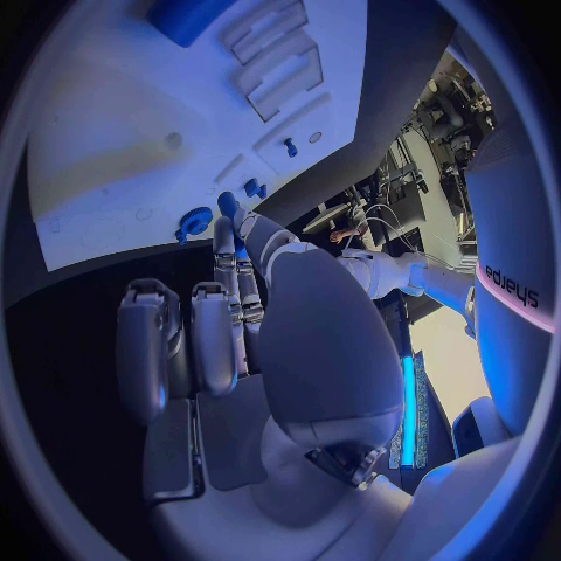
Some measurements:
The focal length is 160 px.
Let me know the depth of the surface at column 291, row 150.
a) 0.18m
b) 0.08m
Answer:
a) 0.18m
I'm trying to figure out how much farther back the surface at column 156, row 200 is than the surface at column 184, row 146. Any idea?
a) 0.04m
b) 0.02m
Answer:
a) 0.04m
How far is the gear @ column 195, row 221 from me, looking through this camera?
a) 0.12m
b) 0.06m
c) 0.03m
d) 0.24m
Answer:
d) 0.24m
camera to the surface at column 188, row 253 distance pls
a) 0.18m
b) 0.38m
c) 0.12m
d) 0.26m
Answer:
b) 0.38m
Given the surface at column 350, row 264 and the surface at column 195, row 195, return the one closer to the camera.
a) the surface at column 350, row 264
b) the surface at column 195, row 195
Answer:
b) the surface at column 195, row 195
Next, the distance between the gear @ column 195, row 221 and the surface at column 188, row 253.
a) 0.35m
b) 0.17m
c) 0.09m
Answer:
b) 0.17m
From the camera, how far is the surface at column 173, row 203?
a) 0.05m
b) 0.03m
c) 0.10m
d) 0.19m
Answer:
d) 0.19m
